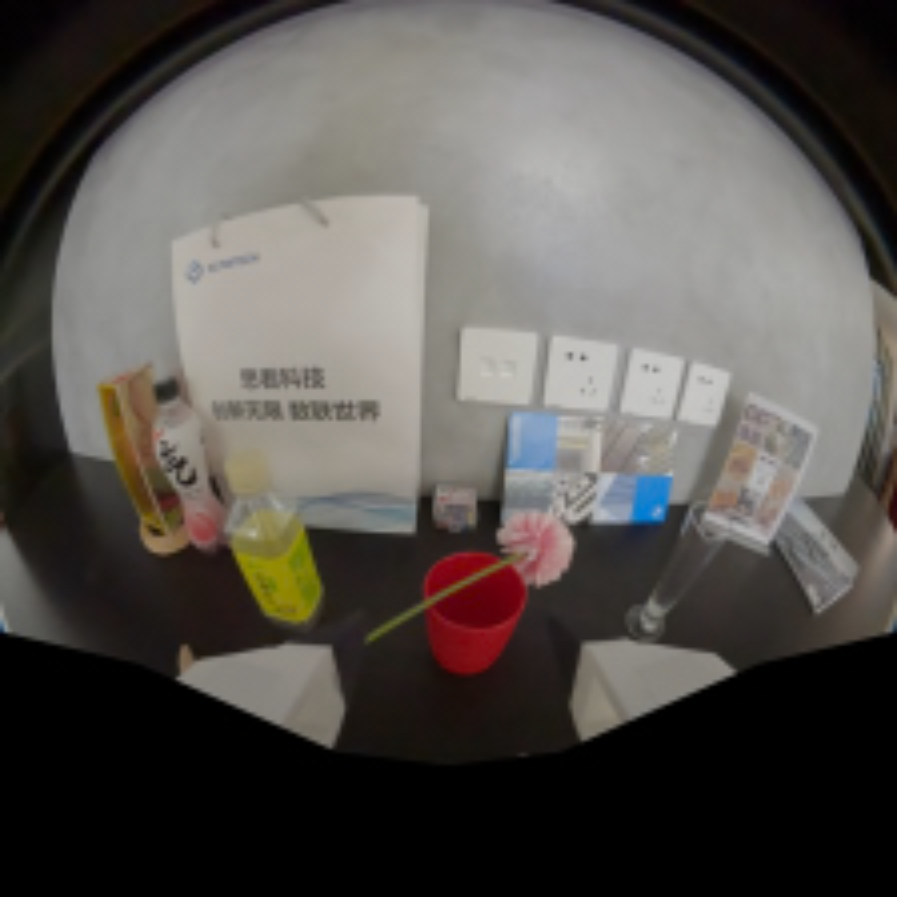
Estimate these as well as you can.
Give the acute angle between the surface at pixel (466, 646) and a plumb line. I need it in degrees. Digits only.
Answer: 6
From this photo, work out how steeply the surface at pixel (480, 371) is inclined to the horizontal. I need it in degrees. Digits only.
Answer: 89
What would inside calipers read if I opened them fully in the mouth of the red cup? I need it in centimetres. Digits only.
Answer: 7
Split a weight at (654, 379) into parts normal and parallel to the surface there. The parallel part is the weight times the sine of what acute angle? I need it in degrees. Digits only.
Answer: 88
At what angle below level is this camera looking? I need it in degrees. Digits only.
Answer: 28
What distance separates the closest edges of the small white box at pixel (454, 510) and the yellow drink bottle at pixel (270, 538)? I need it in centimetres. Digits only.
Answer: 16
